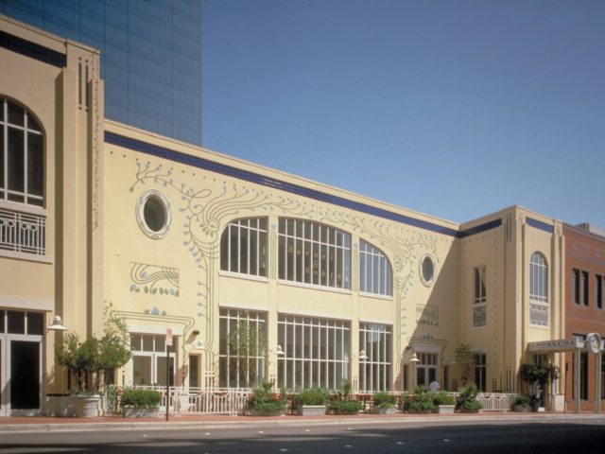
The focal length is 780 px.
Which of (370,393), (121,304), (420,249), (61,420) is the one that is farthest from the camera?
(420,249)

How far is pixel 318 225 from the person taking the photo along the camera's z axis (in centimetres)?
3712

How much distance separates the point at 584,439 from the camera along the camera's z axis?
69.6ft

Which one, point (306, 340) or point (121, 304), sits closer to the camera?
point (121, 304)

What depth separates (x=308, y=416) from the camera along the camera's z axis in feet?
95.5

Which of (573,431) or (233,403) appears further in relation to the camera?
(233,403)

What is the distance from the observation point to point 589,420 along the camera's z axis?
34625 millimetres

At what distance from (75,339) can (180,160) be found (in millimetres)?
9071

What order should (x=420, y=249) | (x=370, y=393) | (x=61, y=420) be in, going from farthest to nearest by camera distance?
(x=420, y=249) → (x=370, y=393) → (x=61, y=420)

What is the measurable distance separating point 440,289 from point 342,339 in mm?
8461

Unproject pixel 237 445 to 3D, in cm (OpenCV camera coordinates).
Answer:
(-137, 463, 1653)

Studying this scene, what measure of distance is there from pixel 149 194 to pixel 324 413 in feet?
35.7

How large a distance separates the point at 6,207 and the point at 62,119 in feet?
11.7

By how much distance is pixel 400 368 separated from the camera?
40.4 metres

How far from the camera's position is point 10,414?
2356 cm

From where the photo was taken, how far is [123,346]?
26094mm

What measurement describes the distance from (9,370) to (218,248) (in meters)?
10.6

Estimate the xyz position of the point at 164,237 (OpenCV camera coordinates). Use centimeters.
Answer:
(-529, 42, 3005)

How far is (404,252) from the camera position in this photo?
1639 inches

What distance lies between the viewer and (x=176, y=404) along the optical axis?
2761 cm

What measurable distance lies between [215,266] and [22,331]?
9.40m

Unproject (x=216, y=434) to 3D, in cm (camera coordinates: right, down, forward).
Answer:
(-223, 536, 2016)
